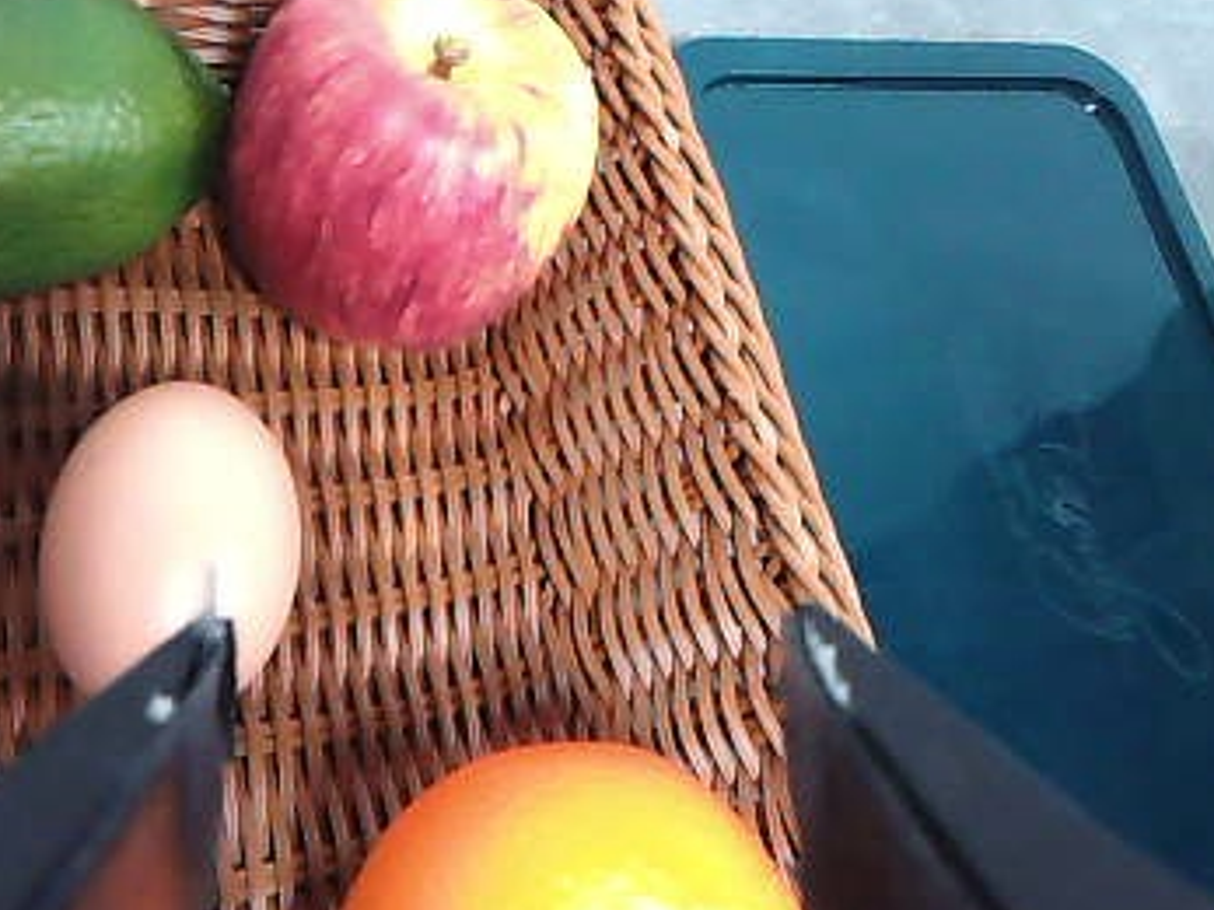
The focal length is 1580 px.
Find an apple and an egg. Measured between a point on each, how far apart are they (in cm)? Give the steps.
Apple: pixel (414, 113), depth ≈ 28.5 cm
Egg: pixel (173, 523), depth ≈ 26.6 cm
Gap in the image plane ≈ 8.1 cm
Depth gap = 28.5 − 26.6 = 1.9 cm
Distance = √(gap in the image plane² + depth gap²) = √(8.1² + 1.9²) = 8.3 cm
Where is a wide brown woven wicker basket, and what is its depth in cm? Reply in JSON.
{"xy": [568, 526], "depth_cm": 32.8}
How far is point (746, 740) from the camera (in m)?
0.290
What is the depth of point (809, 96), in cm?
43.4
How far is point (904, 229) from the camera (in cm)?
42.3
